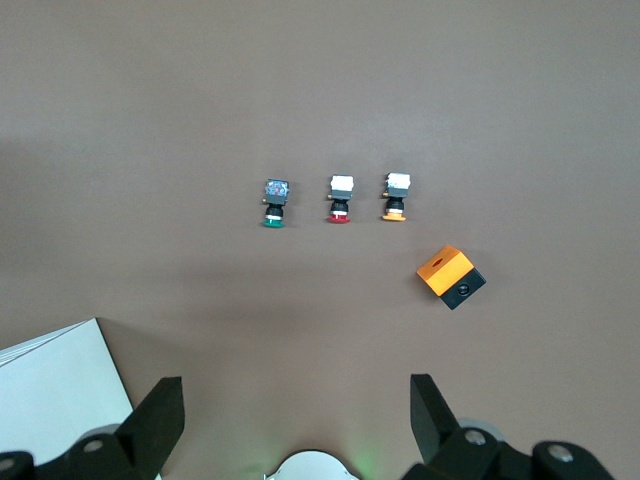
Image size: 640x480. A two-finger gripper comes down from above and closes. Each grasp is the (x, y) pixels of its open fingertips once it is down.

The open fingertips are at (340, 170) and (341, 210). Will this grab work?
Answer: No

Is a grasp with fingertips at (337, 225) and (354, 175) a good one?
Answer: Yes

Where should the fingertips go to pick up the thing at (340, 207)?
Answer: [[323, 196], [355, 200]]

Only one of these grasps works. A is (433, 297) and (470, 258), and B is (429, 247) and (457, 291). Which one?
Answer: A

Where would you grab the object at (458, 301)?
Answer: [[429, 295], [471, 259]]

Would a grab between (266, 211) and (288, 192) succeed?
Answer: No

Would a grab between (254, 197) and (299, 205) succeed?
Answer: Yes

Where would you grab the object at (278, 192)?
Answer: [[261, 201], [293, 204]]

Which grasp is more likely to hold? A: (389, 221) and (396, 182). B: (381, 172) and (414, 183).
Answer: B

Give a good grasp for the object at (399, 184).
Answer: [[379, 195], [410, 197]]

